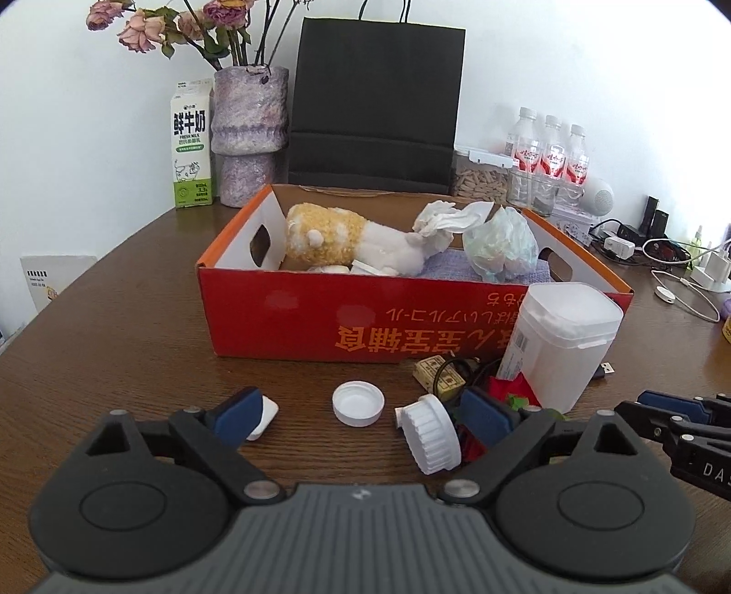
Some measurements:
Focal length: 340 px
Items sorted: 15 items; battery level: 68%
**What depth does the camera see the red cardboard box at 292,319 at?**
21.0 centimeters

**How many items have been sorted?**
The number of items sorted is 15.

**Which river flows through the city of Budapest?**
The Danube flows through Budapest.

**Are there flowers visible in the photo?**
Yes, there are.

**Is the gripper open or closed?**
It is open.

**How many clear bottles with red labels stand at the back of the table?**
Three bottles.

